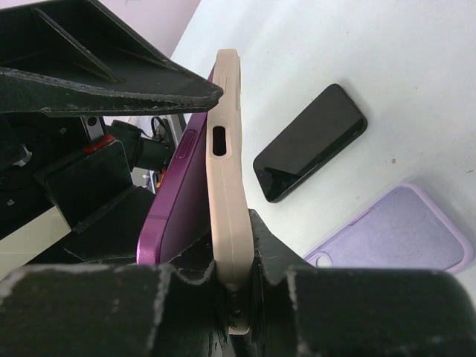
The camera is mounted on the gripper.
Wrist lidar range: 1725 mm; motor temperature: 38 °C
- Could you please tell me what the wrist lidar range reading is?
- 1725 mm
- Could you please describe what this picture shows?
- A black gripper holds flat cream and purple items over a white table, where a glossy black phone and a lilac case-like object lie, with dark equipment in the background.
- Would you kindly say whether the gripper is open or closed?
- Partly open, gripping something.
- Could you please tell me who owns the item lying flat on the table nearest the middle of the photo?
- I can't tell from the photo.
- Find the distance between the thing seen at 179,193 and the camera.
- 0.101 m.
